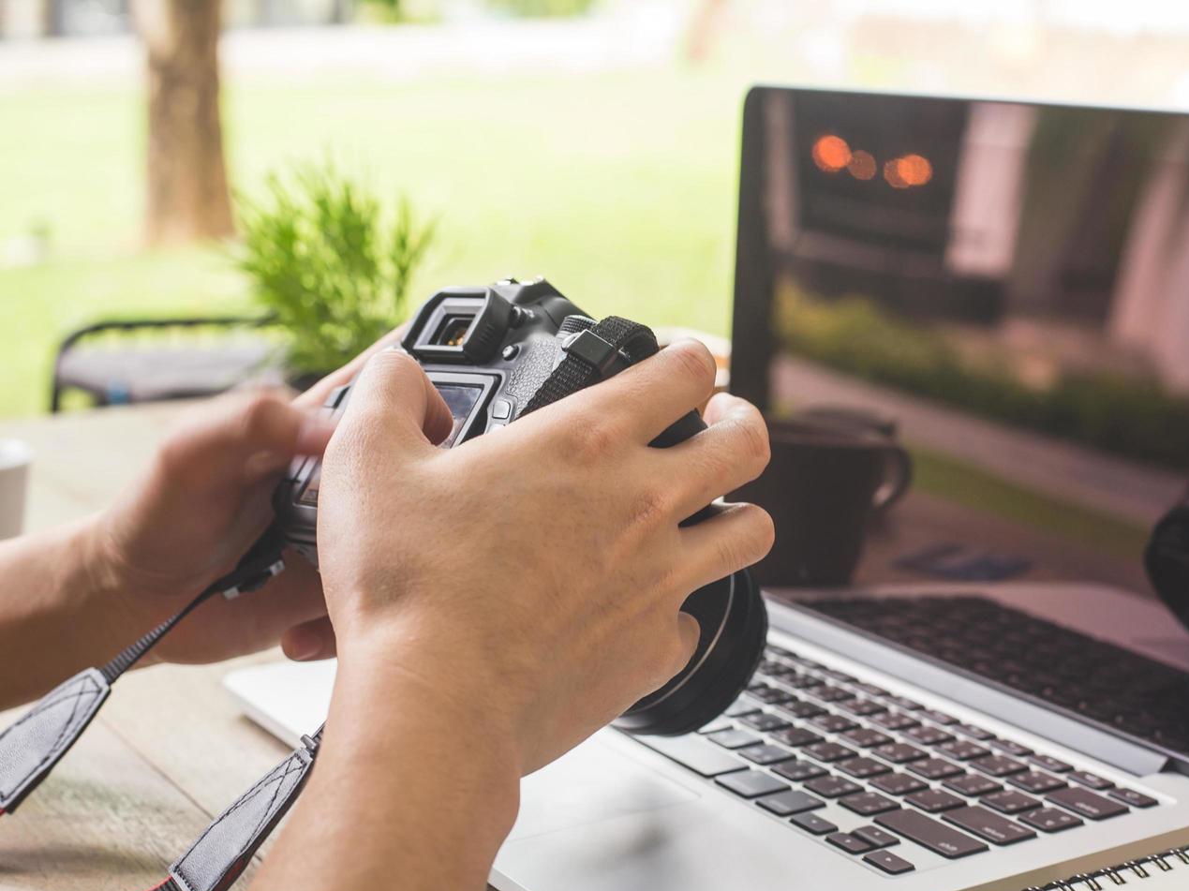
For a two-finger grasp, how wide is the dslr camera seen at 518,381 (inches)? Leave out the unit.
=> 5.0
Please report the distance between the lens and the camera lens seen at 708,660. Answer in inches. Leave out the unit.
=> 26.7
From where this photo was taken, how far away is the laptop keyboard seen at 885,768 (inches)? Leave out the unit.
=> 28.5
